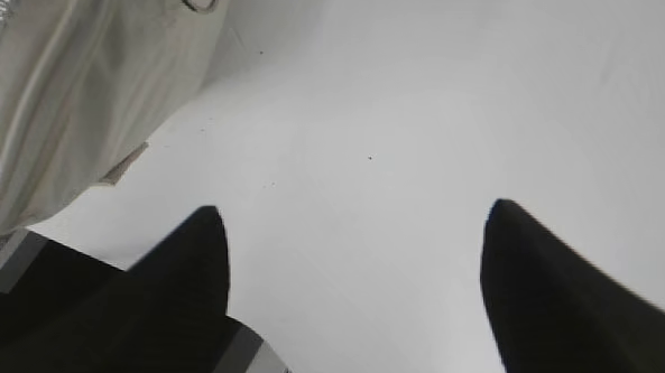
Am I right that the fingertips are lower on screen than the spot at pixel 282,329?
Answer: no
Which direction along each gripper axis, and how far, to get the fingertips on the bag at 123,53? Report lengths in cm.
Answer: left: 7, up: 3 and forward: 7
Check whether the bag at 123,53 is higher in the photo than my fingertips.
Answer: yes
